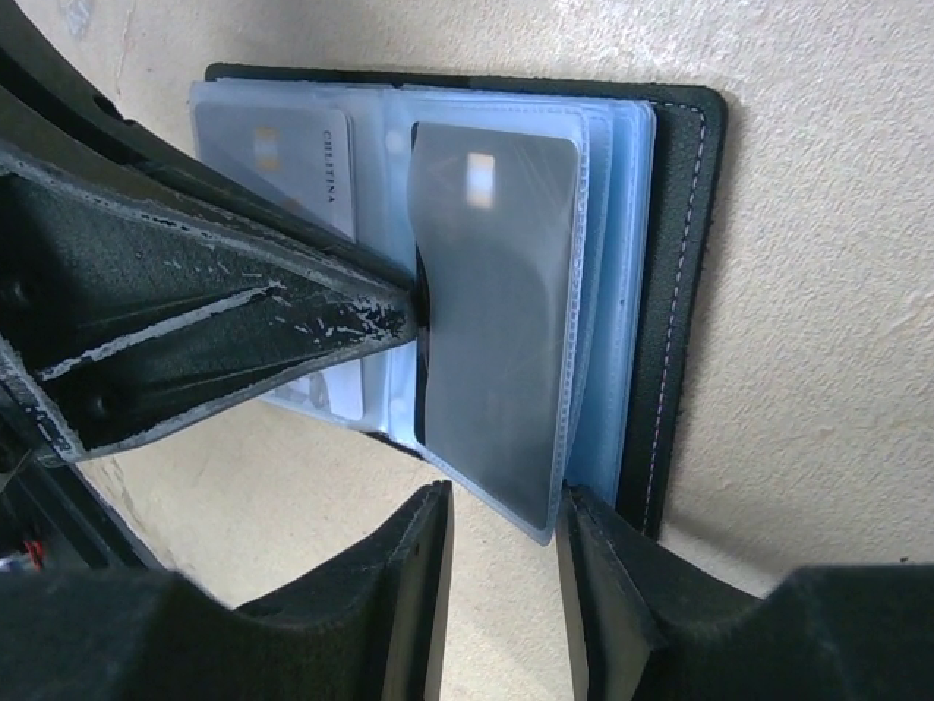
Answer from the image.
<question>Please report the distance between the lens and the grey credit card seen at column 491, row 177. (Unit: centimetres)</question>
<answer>13.4 centimetres.</answer>
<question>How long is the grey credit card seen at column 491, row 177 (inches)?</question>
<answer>3.4 inches.</answer>
